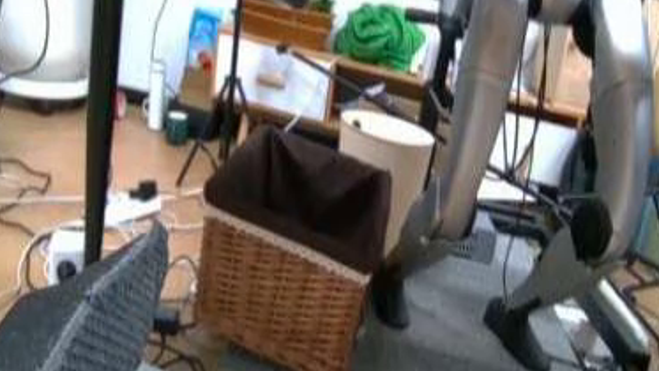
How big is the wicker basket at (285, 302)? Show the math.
True size: about 29.0 cm
Endpoints: (200, 264), (355, 333)
Size in pixels = sqrt((355 - 200)^2 + (333 - 264)^2) = 170 px
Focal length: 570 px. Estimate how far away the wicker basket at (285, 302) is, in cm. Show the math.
Depth = focal length * true size / size in pixels = 570 * 29.0 / 170 = 97.2 cm
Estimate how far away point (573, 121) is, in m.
2.320
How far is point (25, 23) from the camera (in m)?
2.151
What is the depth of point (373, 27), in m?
2.270
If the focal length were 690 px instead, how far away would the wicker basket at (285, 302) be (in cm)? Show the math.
Depth = focal length * true size / size in pixels = 690 * 29.0 / 170 = 117.7 cm
